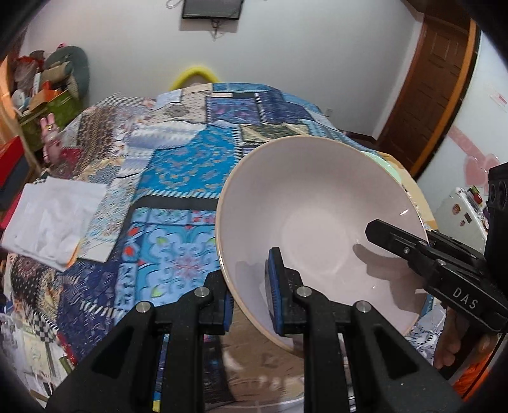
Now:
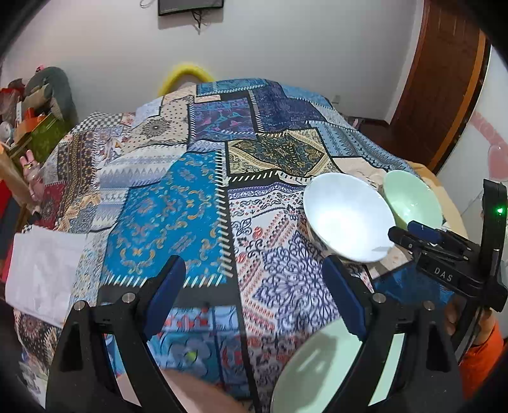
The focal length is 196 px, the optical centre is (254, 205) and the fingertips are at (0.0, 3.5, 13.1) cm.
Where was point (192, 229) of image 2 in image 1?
[217, 167]
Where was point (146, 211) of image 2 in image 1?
[181, 154]
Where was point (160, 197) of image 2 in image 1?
[193, 147]
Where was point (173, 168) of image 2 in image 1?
[201, 133]
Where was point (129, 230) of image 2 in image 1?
[167, 164]
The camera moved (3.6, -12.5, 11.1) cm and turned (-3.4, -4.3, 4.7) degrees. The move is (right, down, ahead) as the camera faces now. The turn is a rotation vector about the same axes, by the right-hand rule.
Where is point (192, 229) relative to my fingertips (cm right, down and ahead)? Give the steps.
In image 1: (217, 167)
Lens distortion: small
Corrected for the turn = (217, 167) rotated by (3.4, 4.3, -4.7) degrees = (228, 158)
Parallax in y = 158 - 229 = -71 px
Pixels from centre = 158 - 205 = -47 px
Depth = (focal length × move down - pixels from centre × move ahead) / parallax = (196 × (-12.5) - (-47) × 11.1) / (-71) = (-2450 - (-521.7)) / (-71) = -1928.3 / (-71) = 27.2 cm
Right of the camera ≈ -9.0 cm
Down from the camera ≈ 3.5 cm
Offset = (right, down, depth) - fingertips = (-9.0, 3.5, 27.2) - (0.0, 3.5, 13.1) = (-9.0, 0.0, 14.1) cm
Is that point where the fingertips would close? no
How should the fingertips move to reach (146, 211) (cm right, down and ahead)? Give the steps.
In image 1: (181, 154)
Lens distortion: too large to triangulate
Depth by eye ≈ 26.7 cm
Right of the camera ≈ -16.6 cm
Down from the camera ≈ 0.9 cm
Offset = (right, down, depth) - fingertips = (-16.6, 0.9, 26.7) - (0.0, 3.5, 13.1) = (-16.6, -2.6, 13.6) cm
Is that point where the fingertips would close? no
